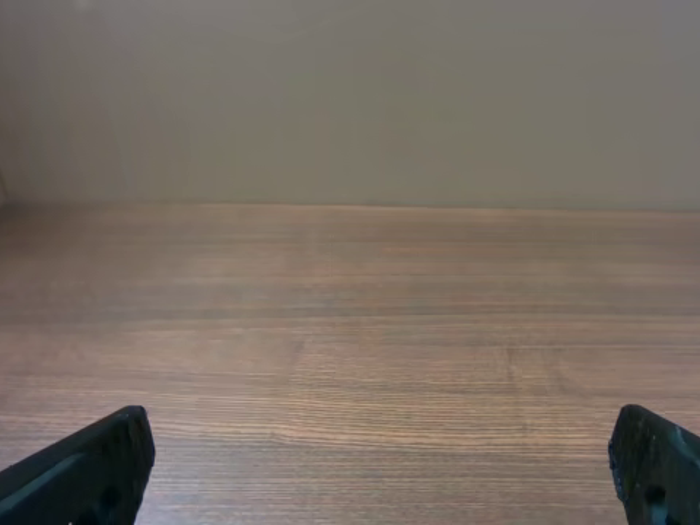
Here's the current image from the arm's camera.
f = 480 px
Please determine whether point <581, 355> is closer to the camera than point <670, 194>.
Yes.

what is distance between point <581, 355> and point <89, 212>
Use cm. No need to be exact.
63

please estimate depth for point <124, 218>
Use cm. No need to be exact.
64

From this vantage point, how far off is point <206, 171> in cm? No need to be exact.
65

